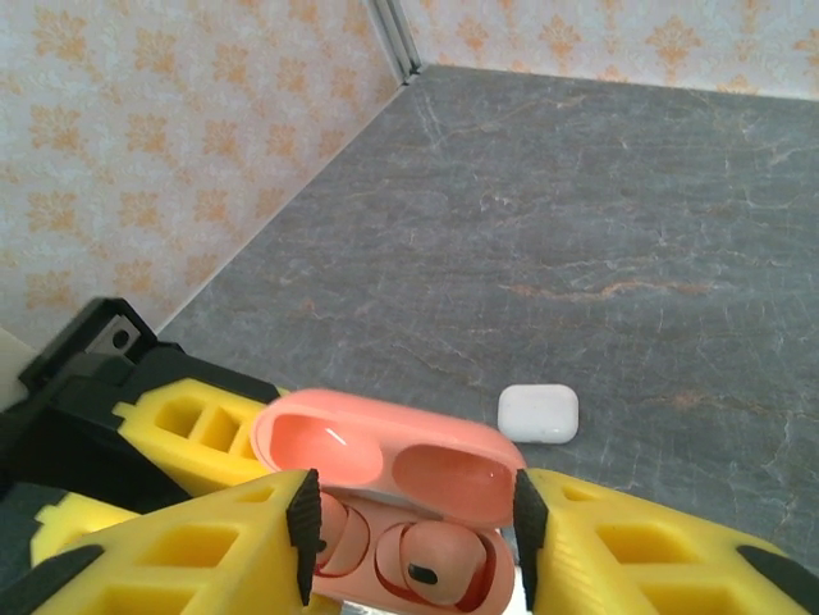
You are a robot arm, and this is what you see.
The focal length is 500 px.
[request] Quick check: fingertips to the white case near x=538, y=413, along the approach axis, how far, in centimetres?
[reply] 23.0 cm.
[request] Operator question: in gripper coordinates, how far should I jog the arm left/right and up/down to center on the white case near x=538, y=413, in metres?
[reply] Right by 0.091 m; down by 0.163 m.
